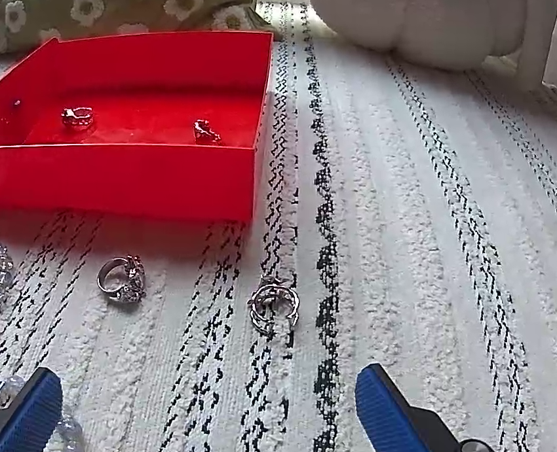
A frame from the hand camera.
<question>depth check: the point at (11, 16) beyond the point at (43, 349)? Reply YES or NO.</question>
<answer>YES</answer>
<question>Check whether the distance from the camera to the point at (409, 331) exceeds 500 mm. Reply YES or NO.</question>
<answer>NO</answer>
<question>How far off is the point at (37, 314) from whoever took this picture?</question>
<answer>175 mm or so.</answer>
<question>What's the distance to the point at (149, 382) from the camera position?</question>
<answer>Depth: 158 mm.</answer>
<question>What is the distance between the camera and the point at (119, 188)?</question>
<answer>I'd estimate 207 mm.</answer>
